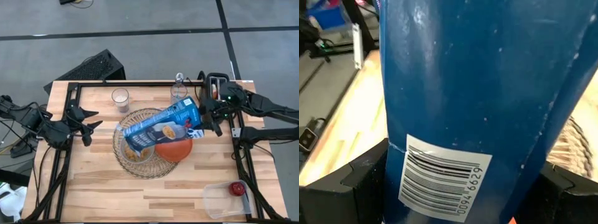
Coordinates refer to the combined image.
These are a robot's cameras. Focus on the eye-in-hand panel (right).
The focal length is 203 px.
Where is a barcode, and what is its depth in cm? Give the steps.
Pixel: (442, 183)
Opposite edges: (402, 171), (478, 190)
Apparent size = sqrt((478 - 402)^2 + (190 - 171)^2) = 78 px
Real size ≈ 2.6 cm
Depth = focal length * real size / apparent size = 203 * 2.6 / 78 = 6.8 cm
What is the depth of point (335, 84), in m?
2.428
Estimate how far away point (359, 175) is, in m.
0.066
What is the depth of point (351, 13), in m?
0.680
